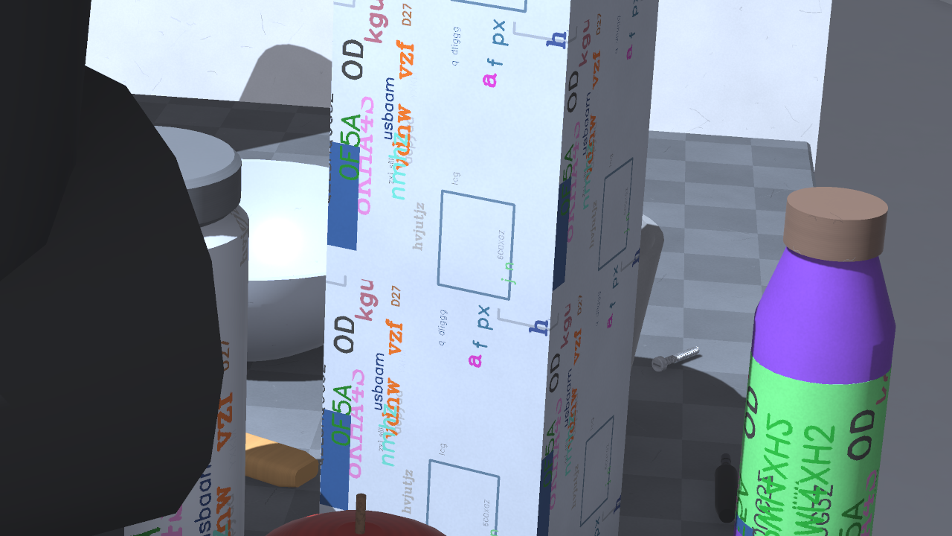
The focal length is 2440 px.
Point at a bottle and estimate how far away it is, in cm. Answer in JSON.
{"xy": [819, 374], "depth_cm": 72.4}
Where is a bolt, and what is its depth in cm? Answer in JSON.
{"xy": [663, 362], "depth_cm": 91.2}
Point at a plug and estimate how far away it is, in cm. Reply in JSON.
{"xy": [726, 489], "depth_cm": 80.5}
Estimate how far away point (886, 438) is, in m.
2.82
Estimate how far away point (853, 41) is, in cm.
446.7
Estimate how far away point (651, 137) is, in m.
1.19
